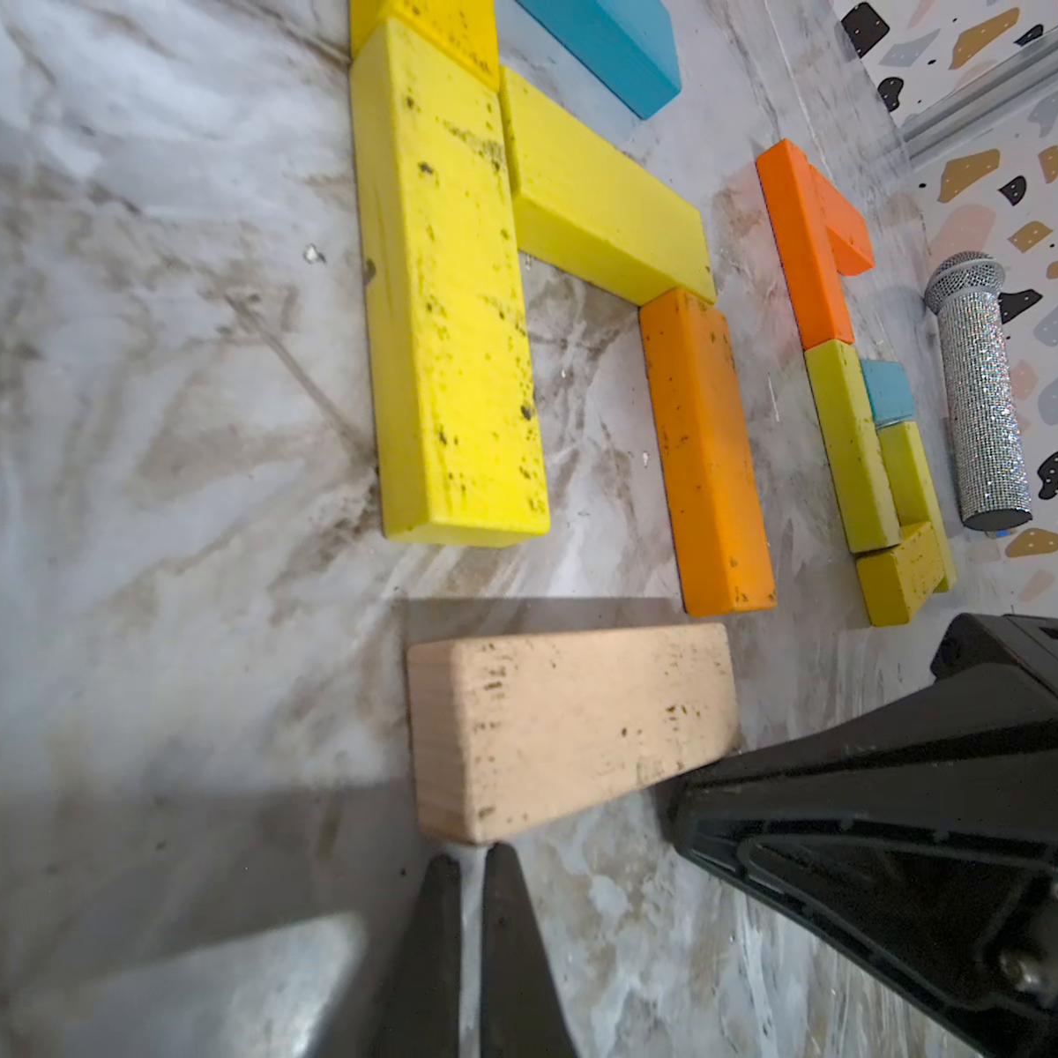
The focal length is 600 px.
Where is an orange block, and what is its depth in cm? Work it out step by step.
Pixel: (704, 453)
Edge pixels: (678, 289), (732, 612)
Size in the image = sqrt((732 - 678)^2 + (612 - 289)^2) = 327 px
Physical size: about 8.6 cm
Depth = focal length * physical size / size in the image = 600 * 8.6 / 327 = 15.8 cm
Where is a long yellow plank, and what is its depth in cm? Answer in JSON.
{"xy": [445, 299], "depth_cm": 10.4}
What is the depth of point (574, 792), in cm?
10.3
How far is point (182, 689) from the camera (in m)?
0.079
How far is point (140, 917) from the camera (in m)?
0.071
